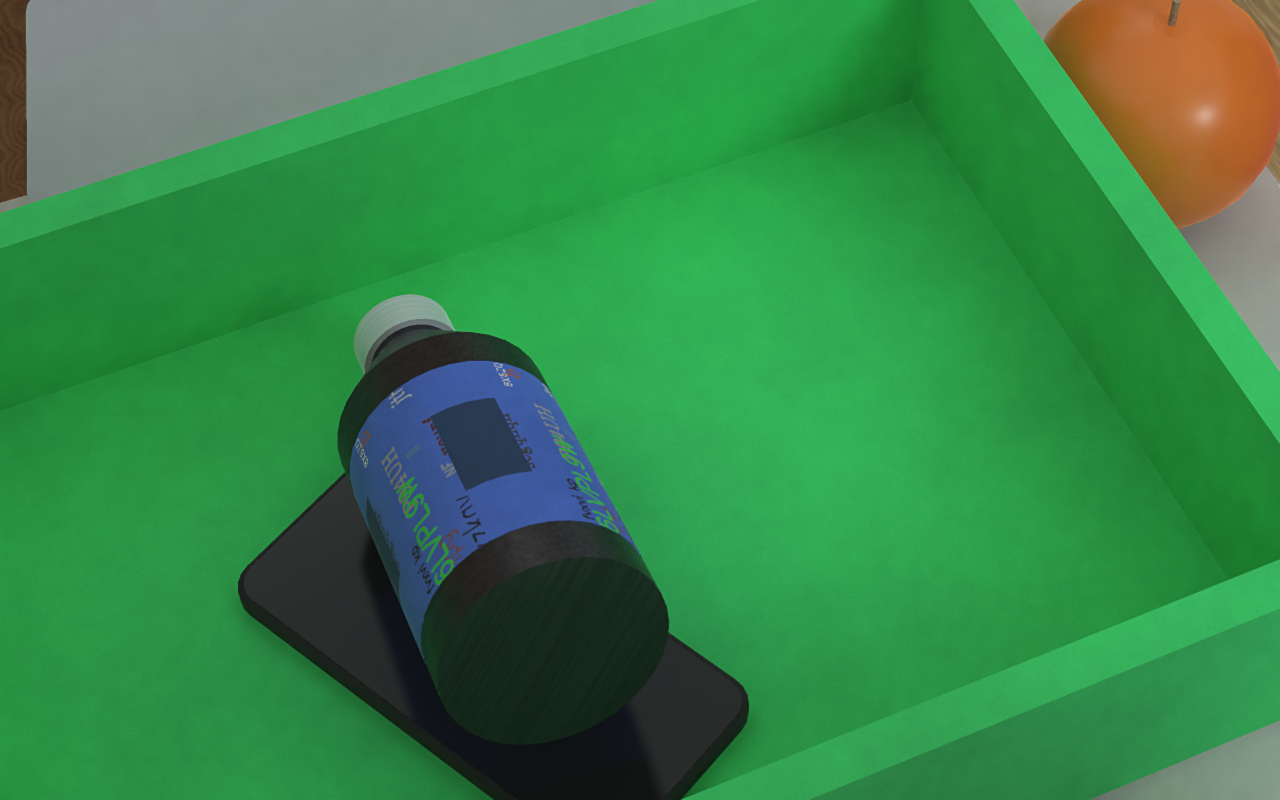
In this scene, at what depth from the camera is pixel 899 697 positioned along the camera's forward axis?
2.326 ft

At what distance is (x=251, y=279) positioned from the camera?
0.769m

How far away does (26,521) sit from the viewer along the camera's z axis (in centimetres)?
74.5

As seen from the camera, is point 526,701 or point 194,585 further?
point 194,585

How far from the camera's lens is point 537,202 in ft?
2.616

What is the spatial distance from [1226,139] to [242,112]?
1.056 feet

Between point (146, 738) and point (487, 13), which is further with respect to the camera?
point (487, 13)

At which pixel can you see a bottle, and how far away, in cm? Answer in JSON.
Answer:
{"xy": [495, 530], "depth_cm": 63.4}

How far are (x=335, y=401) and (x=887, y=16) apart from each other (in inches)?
8.39

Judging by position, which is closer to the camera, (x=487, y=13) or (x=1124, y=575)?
(x=1124, y=575)

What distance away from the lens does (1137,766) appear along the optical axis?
27.11 inches

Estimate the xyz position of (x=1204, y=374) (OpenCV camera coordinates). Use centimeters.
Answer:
(15.7, -0.7, 69.9)

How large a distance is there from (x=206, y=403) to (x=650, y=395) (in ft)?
0.447

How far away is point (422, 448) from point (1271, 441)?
228 millimetres

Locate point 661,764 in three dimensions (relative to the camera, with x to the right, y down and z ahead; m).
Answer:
(0.006, 0.100, 0.689)

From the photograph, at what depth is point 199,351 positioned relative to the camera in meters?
0.780

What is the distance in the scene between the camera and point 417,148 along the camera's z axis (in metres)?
0.753

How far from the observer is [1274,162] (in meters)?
1.969
